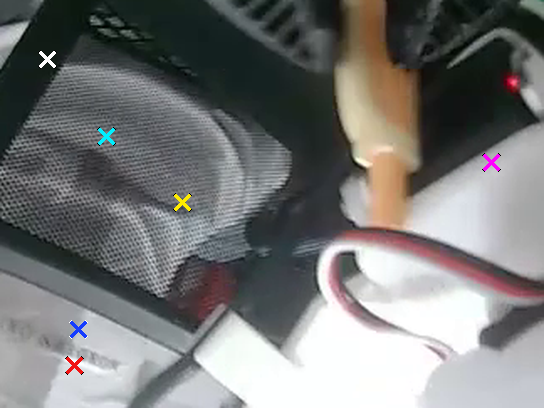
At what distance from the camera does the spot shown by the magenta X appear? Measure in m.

Roughly 0.147 m

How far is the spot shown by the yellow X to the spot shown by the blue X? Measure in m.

Roughly 0.155 m

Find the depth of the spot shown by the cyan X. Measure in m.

Roughly 0.688 m

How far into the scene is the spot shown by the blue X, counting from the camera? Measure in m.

Roughly 0.649 m

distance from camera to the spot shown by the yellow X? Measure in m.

Roughly 0.736 m

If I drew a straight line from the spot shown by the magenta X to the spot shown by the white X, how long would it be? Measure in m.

Roughly 0.553 m

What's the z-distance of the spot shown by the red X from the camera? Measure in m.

Roughly 0.640 m

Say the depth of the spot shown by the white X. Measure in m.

Roughly 0.639 m

